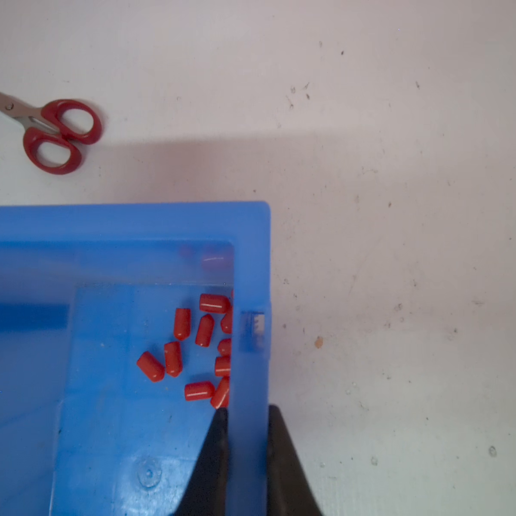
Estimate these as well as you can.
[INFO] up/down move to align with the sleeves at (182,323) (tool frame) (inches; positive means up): -1.6
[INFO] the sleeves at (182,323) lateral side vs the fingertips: left
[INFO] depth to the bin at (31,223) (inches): 4.2
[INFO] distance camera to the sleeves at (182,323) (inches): 7.9
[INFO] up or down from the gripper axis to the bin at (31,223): up
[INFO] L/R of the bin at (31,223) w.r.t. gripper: left
